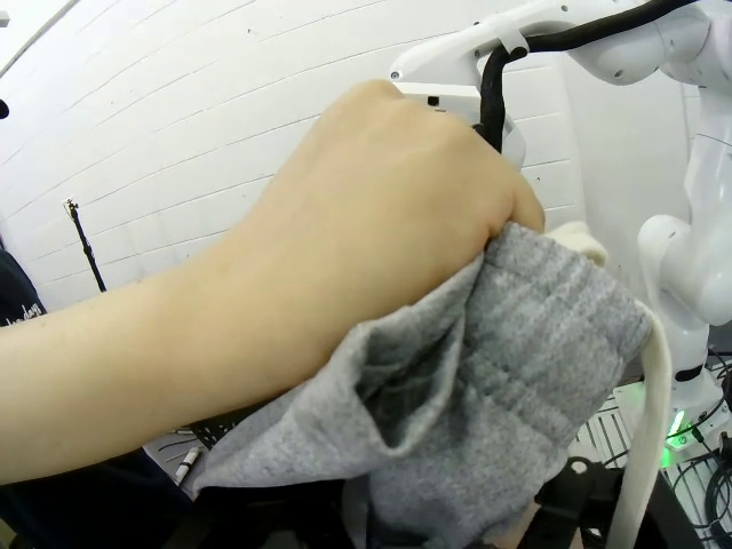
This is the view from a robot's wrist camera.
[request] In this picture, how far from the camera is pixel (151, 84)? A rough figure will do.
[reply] I'd say 162 cm.
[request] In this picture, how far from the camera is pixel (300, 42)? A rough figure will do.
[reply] I'd say 150 cm.
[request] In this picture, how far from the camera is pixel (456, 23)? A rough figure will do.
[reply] I'd say 140 cm.
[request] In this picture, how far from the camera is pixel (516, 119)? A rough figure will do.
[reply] I'd say 148 cm.
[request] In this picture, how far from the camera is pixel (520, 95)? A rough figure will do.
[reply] I'd say 143 cm.
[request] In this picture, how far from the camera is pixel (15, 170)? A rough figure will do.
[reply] I'd say 192 cm.
